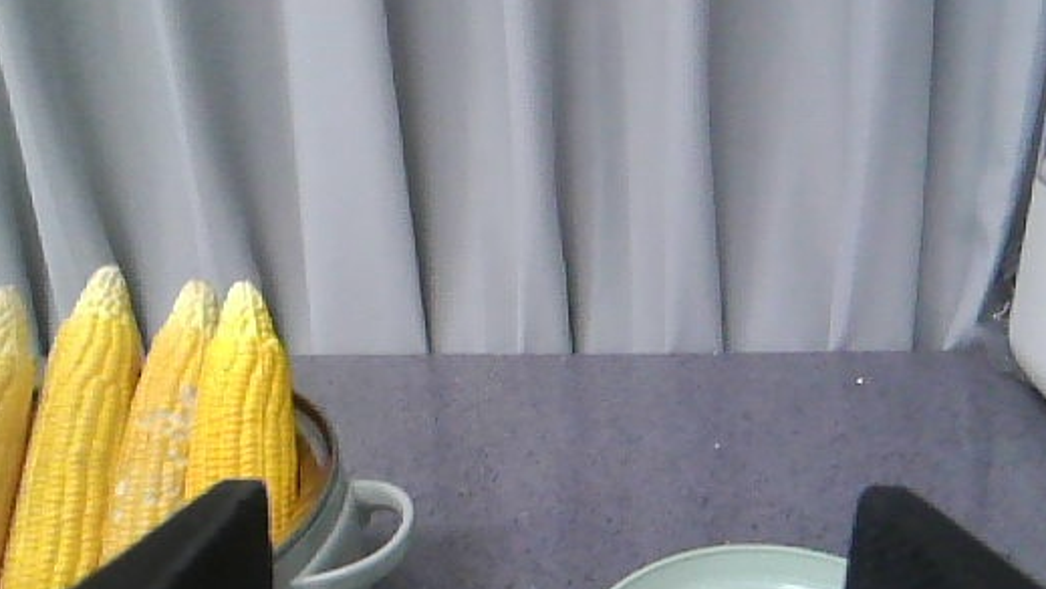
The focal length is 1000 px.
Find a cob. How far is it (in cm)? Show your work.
Location: (150, 497)
Endpoints: (129, 417), (190, 429)
Size in pixels = sqrt((190 - 129)**2 + (429 - 417)**2) = 62 px
Actual size ~ 3.0 cm
Distance = focal length * actual size / size in pixels = 1000 * 3.0 / 62 = 48.4 cm
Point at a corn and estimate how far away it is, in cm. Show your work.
Location: (55, 537)
Endpoints: (30, 435), (115, 454)
Size in pixels = sqrt((115 - 30)**2 + (454 - 435)**2) = 87 px
Actual size ~ 4.0 cm
Distance = focal length * actual size / size in pixels = 1000 * 4.0 / 87 = 46.0 cm
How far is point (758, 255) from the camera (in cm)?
83.7
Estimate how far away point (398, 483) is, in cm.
69.1
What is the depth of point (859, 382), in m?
0.798
